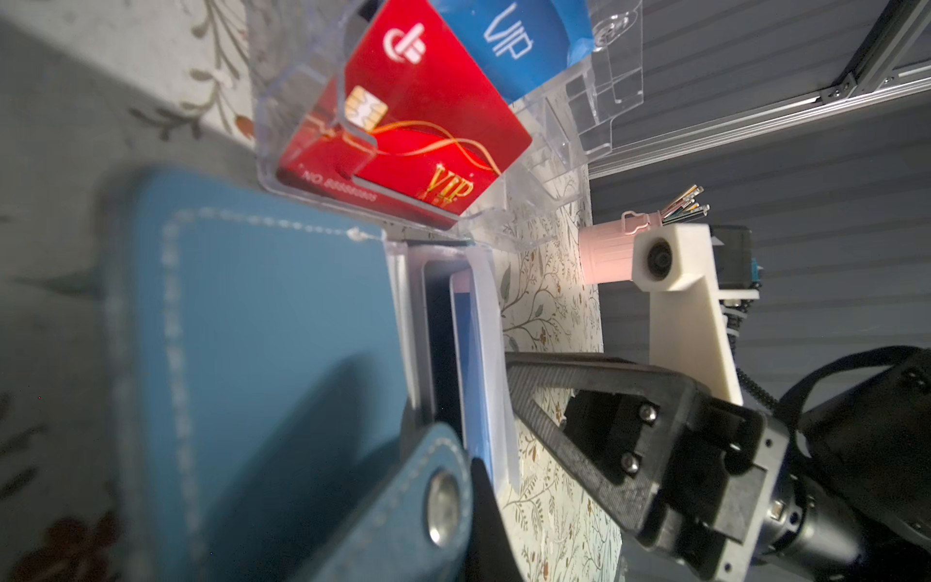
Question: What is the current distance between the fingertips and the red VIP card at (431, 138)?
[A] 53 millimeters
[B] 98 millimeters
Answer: B

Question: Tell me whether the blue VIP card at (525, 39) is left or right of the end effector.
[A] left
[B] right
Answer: B

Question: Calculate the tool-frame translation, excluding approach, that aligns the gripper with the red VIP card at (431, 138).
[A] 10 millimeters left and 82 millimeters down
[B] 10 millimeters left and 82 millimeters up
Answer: B

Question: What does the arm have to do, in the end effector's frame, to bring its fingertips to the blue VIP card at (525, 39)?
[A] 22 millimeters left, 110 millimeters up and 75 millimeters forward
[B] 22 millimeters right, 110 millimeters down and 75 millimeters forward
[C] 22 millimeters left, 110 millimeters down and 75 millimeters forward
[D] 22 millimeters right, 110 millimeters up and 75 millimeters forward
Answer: D

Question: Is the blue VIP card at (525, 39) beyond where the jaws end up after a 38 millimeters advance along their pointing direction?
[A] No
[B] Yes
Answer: B

